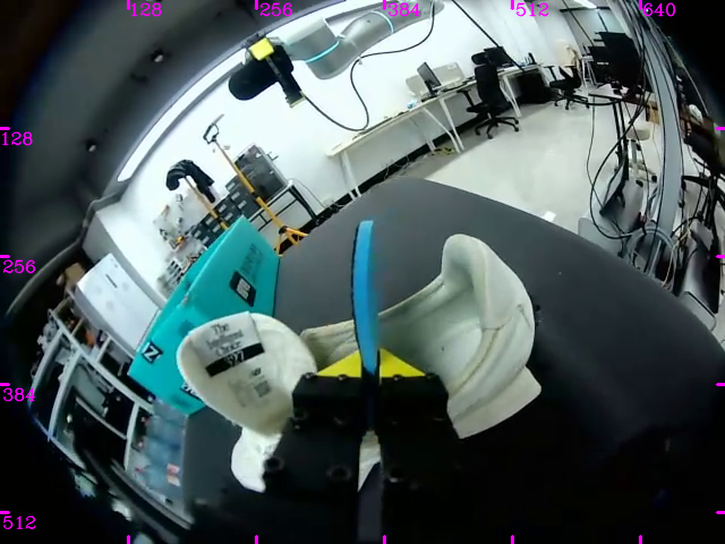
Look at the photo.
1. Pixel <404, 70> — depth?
approx. 2.38 m
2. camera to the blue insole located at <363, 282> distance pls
approx. 0.09 m
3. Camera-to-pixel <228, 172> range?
approx. 2.40 m
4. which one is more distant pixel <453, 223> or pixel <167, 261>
pixel <167, 261>
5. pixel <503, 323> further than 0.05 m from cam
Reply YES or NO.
YES
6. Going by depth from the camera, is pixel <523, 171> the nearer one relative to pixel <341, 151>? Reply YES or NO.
YES
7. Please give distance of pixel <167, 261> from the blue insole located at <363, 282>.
approx. 3.68 m
